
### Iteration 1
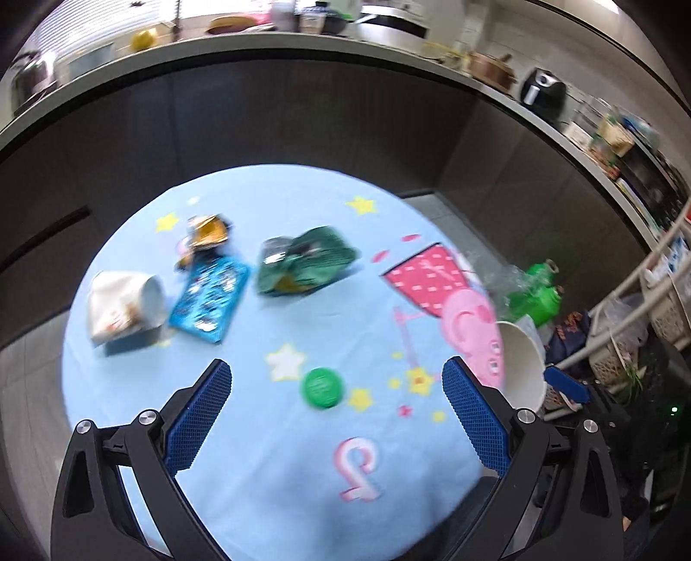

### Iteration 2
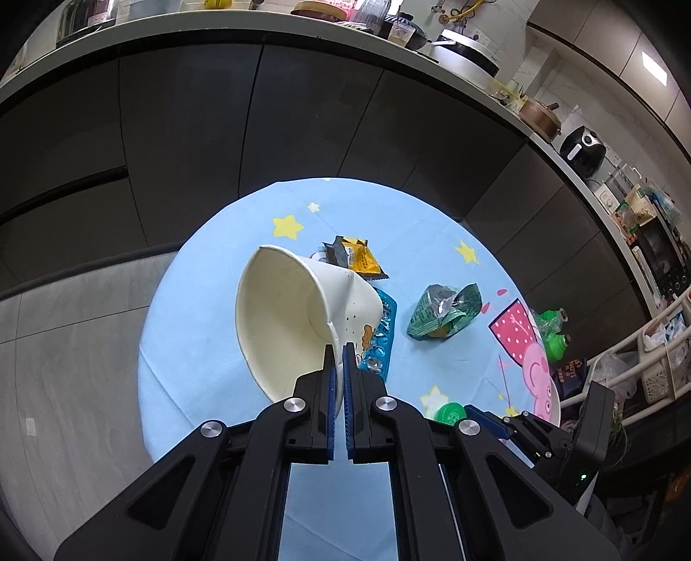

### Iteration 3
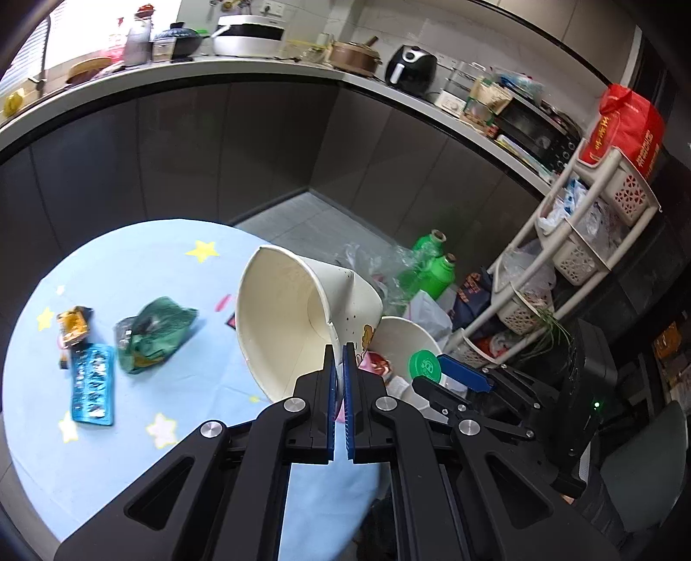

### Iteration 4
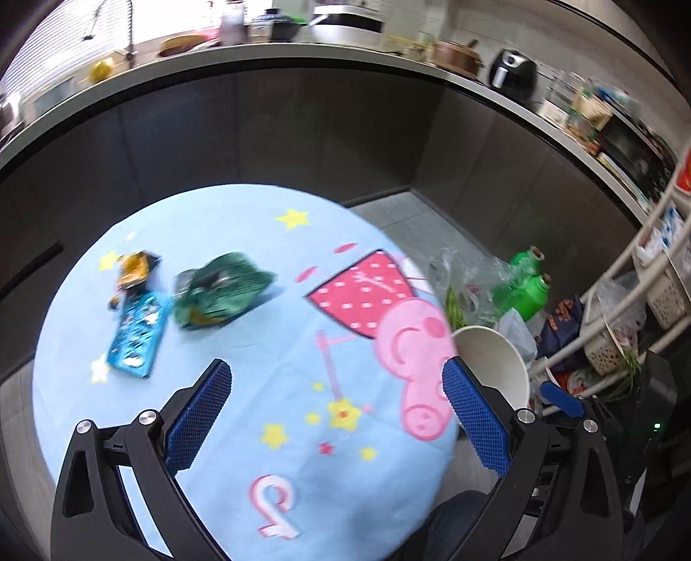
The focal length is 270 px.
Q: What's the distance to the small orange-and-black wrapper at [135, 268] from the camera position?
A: 24.7cm, roughly.
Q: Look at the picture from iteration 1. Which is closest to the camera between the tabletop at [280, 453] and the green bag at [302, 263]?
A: The tabletop is in front.
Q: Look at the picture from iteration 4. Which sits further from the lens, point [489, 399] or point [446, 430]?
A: It would be point [446, 430].
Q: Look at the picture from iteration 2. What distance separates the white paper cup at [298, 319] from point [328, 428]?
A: approx 7.4cm
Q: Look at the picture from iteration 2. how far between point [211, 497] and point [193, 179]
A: Straight line: 79.8cm.
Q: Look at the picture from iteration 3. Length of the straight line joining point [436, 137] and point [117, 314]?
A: That's roughly 129.3cm.
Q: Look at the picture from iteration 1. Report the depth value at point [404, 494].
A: Estimated at 18.4cm.
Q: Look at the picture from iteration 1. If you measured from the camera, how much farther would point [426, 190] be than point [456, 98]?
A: Roughly 55.5cm.
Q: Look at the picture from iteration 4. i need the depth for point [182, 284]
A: Somewhere near 22.7cm.
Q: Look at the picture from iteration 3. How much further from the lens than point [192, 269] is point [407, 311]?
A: 62.3cm more distance.
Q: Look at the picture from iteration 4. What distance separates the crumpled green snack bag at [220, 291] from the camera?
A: 25.4cm, roughly.
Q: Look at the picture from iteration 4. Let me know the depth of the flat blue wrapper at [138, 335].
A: Close to 22.1cm.
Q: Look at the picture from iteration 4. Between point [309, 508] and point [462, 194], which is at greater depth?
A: Farther: point [462, 194]
